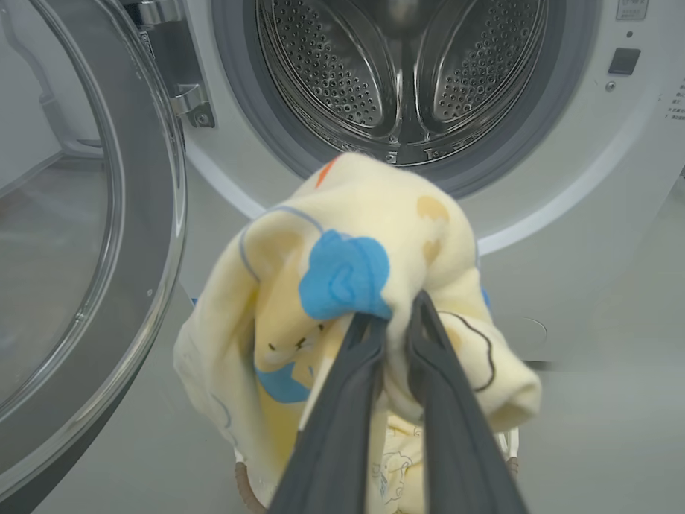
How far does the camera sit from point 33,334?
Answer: 24.7 centimetres.
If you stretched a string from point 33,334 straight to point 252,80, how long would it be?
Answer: 25.1 centimetres.
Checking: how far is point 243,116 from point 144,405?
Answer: 46.0 centimetres.
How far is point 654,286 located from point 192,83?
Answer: 87.4 centimetres.
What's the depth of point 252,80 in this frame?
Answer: 33.7 centimetres.
